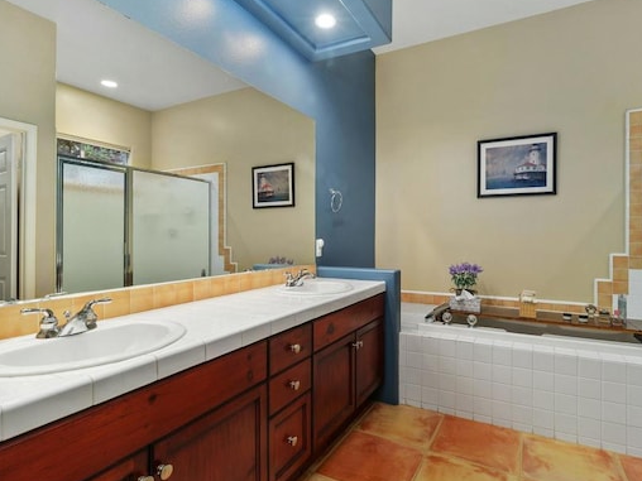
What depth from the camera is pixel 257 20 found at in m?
2.03

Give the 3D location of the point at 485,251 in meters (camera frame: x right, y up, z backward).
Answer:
(1.33, -0.09, -2.86)

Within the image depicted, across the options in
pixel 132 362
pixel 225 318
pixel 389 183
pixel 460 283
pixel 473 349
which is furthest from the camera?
pixel 389 183

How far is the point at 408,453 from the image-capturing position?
187 cm

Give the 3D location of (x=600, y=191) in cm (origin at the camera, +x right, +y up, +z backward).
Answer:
(198, 35, -245)

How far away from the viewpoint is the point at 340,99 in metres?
2.80

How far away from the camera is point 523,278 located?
272 cm

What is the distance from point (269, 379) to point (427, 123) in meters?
2.55

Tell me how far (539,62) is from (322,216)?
2011 mm

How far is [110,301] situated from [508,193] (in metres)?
2.68

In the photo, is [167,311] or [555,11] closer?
[167,311]

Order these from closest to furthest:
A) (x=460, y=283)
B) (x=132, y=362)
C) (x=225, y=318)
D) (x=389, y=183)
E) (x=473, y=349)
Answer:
(x=132, y=362)
(x=225, y=318)
(x=473, y=349)
(x=460, y=283)
(x=389, y=183)

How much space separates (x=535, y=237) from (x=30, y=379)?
2.93 metres

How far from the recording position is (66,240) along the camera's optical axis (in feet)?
4.25

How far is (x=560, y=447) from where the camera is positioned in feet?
6.21

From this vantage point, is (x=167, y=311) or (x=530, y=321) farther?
(x=530, y=321)

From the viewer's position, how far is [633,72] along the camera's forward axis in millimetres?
2337

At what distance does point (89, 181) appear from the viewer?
137 cm

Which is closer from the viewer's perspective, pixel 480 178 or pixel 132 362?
pixel 132 362

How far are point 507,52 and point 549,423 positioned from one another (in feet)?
8.55

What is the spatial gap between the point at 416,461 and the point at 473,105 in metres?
2.55

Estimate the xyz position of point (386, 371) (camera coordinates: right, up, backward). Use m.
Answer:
(0.44, -0.86, -2.41)

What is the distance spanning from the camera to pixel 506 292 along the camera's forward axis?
2795mm
